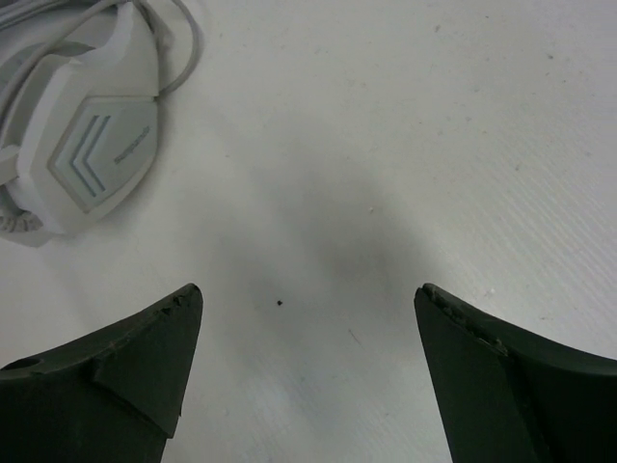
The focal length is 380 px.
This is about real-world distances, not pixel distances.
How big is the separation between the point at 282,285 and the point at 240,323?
0.127ft

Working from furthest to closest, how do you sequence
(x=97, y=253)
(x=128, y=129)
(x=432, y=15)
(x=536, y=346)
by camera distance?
(x=97, y=253) → (x=432, y=15) → (x=128, y=129) → (x=536, y=346)

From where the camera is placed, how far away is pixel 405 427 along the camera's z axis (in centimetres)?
22.9

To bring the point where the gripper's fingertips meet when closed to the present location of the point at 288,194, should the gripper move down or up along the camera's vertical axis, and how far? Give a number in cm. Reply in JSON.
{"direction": "up", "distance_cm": 5.0}

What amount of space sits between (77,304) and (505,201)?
306mm

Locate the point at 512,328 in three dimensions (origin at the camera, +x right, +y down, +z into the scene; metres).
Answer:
(0.051, 0.024, 0.096)

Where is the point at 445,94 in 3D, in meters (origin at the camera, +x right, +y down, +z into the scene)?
(0.085, -0.090, 0.242)

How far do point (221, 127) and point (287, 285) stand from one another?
12.2 cm

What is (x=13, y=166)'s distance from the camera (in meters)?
0.183

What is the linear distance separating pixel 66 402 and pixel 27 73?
19.3 centimetres

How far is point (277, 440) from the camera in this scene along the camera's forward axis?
0.243 m

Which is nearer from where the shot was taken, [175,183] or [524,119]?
[524,119]

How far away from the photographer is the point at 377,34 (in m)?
0.255

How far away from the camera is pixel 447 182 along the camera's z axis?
0.778 ft

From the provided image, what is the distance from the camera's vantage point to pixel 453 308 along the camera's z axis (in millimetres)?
113

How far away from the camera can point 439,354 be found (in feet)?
0.401

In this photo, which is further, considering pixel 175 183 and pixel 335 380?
pixel 175 183

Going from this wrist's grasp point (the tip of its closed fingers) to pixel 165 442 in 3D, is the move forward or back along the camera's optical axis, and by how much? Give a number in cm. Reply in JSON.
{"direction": "back", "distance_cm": 3.9}

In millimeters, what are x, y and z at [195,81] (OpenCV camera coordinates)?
(-87, -113, 278)

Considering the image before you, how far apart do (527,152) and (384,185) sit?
0.089 m

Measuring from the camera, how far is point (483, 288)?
22.8 centimetres

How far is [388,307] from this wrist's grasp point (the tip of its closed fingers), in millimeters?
104

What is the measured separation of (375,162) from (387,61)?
0.228 feet

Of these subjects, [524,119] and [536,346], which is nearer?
[536,346]

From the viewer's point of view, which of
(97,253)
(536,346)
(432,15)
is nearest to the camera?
(536,346)

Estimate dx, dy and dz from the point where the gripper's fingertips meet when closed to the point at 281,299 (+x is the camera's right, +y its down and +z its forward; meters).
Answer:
(-0.019, 0.020, 0.102)

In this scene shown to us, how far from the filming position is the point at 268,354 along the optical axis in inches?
9.81
